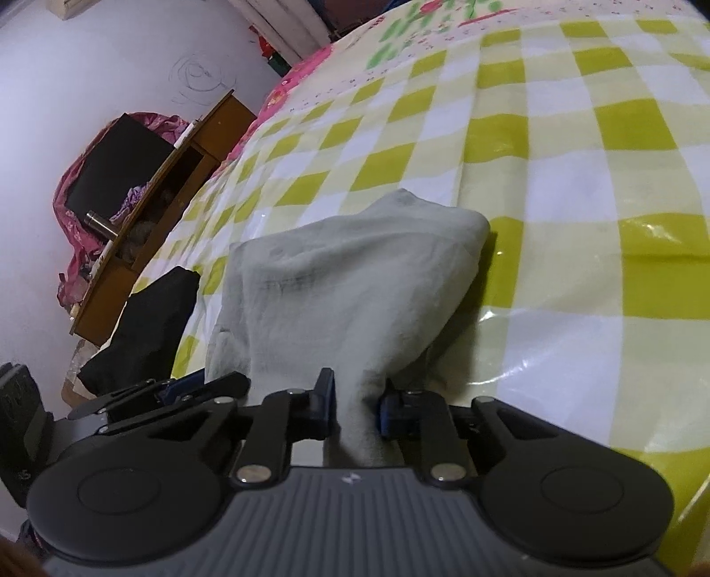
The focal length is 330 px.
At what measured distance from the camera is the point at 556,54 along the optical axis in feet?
0.675

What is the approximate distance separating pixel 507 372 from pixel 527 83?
25.1 centimetres

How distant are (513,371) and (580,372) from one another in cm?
3.1

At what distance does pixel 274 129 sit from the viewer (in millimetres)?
565

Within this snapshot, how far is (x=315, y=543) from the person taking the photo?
0.129 ft

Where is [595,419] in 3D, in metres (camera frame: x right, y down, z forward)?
(0.098, 0.048, 0.097)

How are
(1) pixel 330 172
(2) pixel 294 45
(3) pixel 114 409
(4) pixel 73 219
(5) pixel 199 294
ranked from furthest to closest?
1. (2) pixel 294 45
2. (4) pixel 73 219
3. (5) pixel 199 294
4. (1) pixel 330 172
5. (3) pixel 114 409

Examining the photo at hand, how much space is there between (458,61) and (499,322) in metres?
0.340

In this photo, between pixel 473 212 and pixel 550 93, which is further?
pixel 550 93

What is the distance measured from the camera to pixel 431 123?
0.886 feet

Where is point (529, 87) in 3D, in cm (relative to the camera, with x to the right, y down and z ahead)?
(15.6, -18.2, 20.9)

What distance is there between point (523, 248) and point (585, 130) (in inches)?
4.26

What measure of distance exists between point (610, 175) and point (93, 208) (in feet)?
5.882

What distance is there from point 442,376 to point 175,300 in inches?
16.34

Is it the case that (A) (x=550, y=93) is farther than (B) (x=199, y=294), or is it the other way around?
(B) (x=199, y=294)

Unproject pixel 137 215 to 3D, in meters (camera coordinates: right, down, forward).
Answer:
(-0.904, -0.356, 1.170)

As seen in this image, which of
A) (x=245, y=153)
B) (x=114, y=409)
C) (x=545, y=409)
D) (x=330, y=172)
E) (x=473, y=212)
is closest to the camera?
(x=545, y=409)

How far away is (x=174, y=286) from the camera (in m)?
0.455

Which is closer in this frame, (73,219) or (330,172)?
(330,172)

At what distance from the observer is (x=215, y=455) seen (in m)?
0.064

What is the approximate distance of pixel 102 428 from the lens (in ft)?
0.515

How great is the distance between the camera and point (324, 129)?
0.429 meters

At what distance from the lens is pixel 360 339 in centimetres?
13.2
